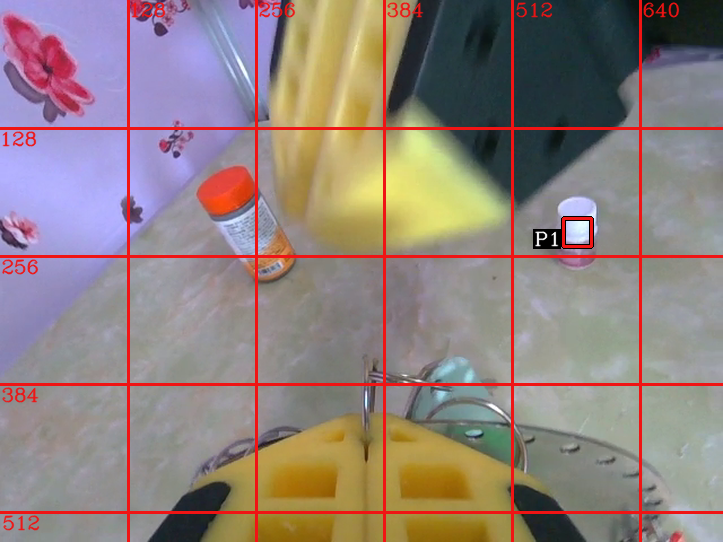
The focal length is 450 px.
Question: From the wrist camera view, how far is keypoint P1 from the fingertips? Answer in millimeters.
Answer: 277 millimeters

